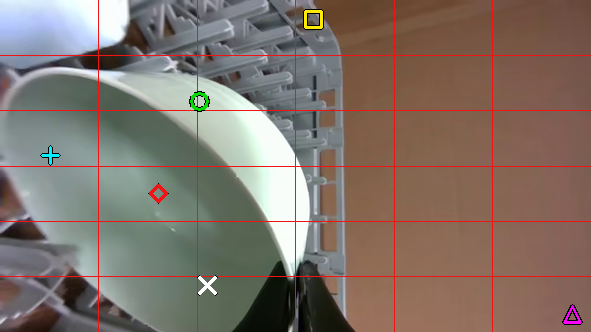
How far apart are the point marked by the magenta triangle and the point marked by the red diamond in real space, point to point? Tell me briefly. Roughly 0.635 metres.
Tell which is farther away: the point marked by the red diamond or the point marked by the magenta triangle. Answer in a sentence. The more distant is the point marked by the magenta triangle.
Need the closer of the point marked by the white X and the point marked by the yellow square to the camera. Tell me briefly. Closer: the point marked by the white X
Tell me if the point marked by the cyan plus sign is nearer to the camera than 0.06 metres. no
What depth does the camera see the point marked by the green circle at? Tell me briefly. About 0.095 metres from the camera.
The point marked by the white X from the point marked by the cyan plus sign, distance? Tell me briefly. Around 0.091 metres.
